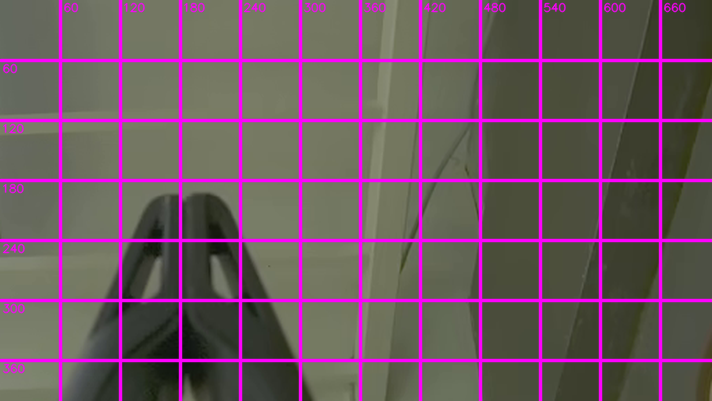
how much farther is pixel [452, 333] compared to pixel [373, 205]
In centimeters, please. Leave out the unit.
23.0
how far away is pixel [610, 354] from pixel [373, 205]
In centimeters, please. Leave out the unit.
29.8
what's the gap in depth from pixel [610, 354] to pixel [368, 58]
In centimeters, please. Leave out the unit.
19.4
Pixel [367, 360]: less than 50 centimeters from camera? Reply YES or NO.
NO
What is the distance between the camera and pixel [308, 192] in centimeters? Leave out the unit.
110.9
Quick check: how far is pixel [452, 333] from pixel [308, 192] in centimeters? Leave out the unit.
29.6
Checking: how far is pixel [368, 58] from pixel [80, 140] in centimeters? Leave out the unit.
45.3
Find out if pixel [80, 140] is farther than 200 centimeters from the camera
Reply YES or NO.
NO
